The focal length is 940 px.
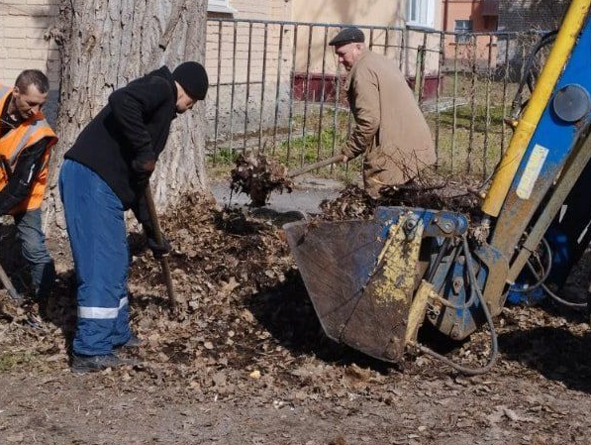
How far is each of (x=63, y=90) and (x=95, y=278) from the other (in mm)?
2039

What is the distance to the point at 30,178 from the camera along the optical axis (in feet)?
18.3

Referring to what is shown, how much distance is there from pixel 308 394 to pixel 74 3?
133 inches

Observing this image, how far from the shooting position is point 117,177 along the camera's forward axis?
5071 millimetres

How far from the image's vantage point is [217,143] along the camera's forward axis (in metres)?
11.4

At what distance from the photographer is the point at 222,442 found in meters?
4.24

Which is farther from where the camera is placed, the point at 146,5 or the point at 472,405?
the point at 146,5

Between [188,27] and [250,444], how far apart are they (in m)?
3.47

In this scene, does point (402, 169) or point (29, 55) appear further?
point (29, 55)

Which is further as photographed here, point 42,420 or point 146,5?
point 146,5

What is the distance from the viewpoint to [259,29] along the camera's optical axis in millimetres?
15166

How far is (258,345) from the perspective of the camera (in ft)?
17.9

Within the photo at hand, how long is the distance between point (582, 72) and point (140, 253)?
314 cm

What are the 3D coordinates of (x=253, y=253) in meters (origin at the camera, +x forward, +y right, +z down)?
(6.29, -0.28, 0.20)

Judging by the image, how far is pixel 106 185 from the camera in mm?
5045

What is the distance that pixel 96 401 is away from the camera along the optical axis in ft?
15.4

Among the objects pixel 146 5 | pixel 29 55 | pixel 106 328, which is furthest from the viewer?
pixel 29 55

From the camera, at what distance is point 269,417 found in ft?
14.7

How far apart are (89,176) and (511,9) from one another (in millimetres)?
41578

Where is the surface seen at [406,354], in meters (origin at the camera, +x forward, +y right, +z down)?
(5.12, 0.60, 0.71)

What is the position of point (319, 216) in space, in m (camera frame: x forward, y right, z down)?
(5.76, 0.14, -0.04)

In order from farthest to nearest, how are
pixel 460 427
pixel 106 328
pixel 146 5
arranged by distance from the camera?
pixel 146 5
pixel 106 328
pixel 460 427

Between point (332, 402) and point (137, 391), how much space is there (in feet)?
3.27
